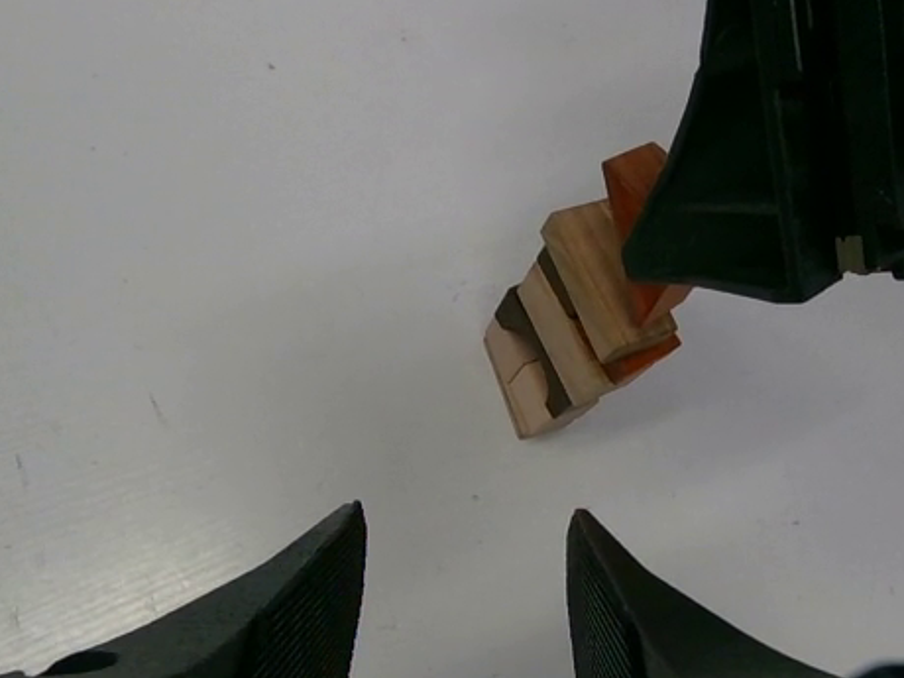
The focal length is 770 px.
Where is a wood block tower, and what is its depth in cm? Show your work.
Location: (580, 329)
Edge pixels: (544, 224), (644, 371)
Apparent size = sqrt((644 - 544)^2 + (371 - 224)^2) = 178 px
Actual size: about 6.9 cm
Depth = focal length * actual size / apparent size = 770 * 6.9 / 178 = 29.8 cm
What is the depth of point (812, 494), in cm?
44.0
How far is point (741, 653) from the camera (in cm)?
8.0
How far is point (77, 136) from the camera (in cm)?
39.7
